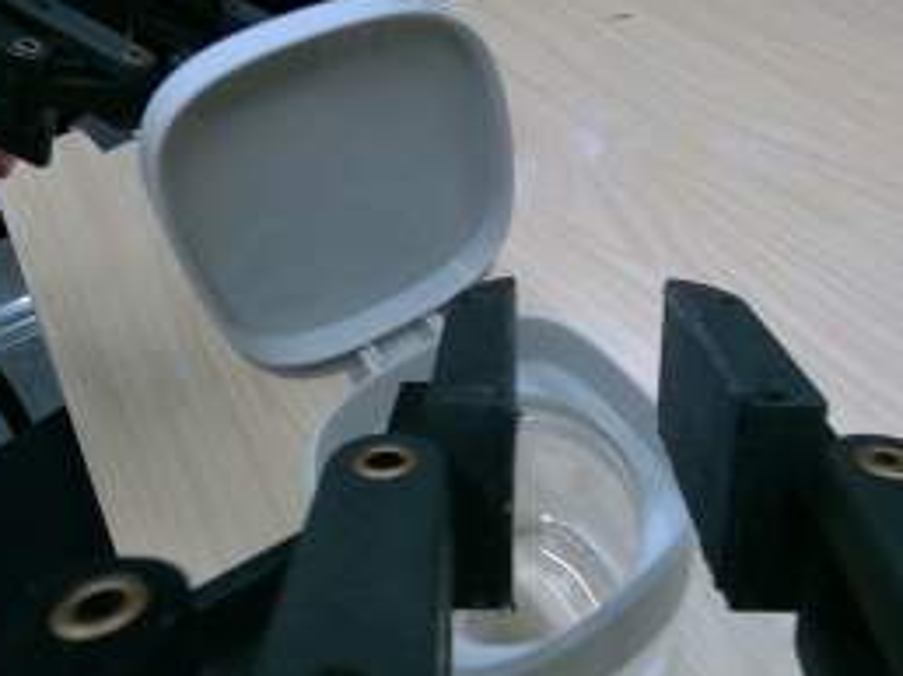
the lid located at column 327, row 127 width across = 7.6 centimetres
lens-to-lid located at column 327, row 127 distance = 15.4 centimetres
